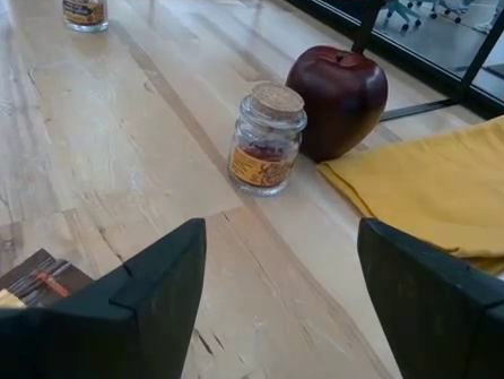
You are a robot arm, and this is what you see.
[request] Edge to edge, how wide is the jar at x=267, y=141?
[reply] 3.9 centimetres
[request] How long is the jar at x=267, y=141 please?
[reply] 6.6 centimetres
[request] Guess how far the jar at x=267, y=141 is from the lens.
[reply] 20.5 centimetres
